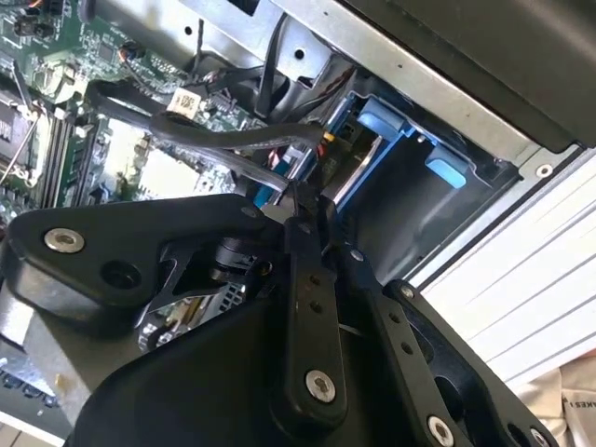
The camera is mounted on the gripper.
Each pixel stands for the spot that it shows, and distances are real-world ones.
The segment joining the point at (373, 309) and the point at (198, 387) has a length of 4.7 centimetres.
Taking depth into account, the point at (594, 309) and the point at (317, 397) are 40.4 centimetres apart.
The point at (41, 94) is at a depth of 31.0 centimetres.
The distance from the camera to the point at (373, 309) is 9.3 centimetres.
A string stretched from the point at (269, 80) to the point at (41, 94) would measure 23.8 centimetres.
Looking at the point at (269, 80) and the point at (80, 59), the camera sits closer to the point at (269, 80).
